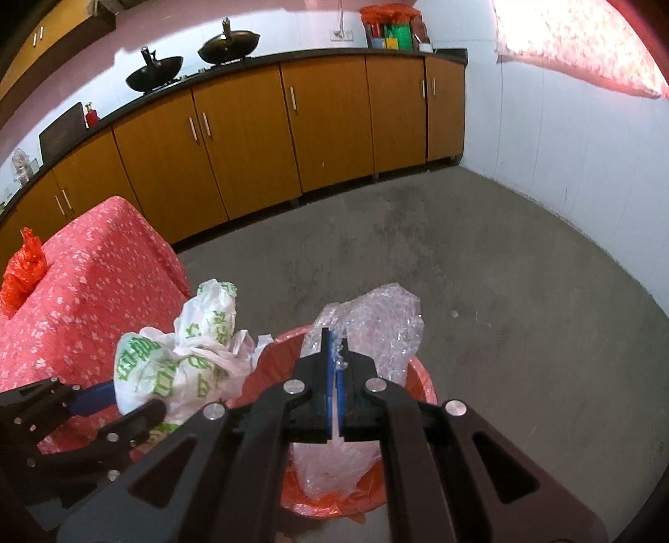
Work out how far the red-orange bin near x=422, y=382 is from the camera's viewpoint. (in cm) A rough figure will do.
~29 cm
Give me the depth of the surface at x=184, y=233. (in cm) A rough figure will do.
~106 cm
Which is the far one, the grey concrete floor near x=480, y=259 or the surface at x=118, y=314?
the grey concrete floor near x=480, y=259
